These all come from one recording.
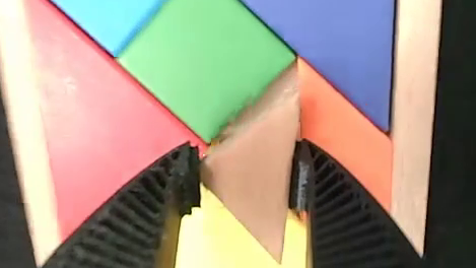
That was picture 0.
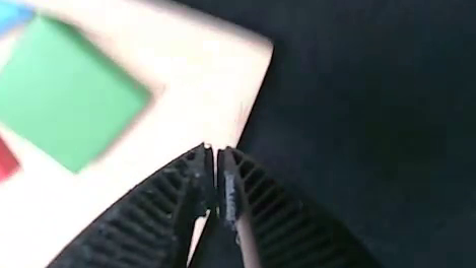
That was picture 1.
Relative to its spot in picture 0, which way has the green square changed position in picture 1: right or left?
left
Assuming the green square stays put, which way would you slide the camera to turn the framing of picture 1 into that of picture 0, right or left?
left
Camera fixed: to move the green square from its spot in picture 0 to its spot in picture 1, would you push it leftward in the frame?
yes
